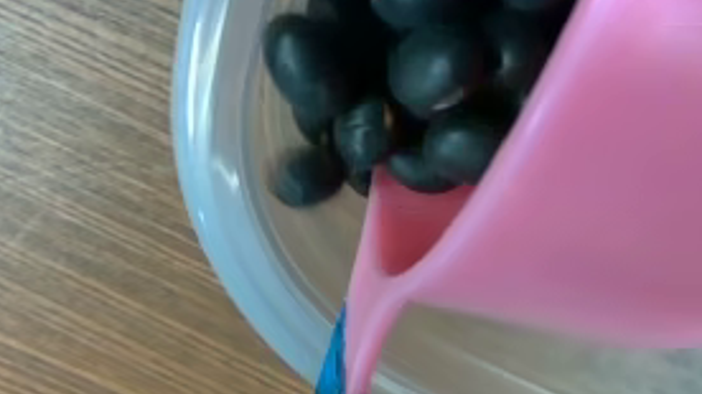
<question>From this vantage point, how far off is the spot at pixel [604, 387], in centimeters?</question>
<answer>18.4</answer>
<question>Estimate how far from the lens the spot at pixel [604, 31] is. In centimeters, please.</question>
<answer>8.4</answer>
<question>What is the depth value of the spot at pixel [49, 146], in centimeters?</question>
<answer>18.1</answer>
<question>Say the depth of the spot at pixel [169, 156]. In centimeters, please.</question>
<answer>17.6</answer>
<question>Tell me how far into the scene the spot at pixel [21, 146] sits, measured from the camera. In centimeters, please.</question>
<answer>18.2</answer>
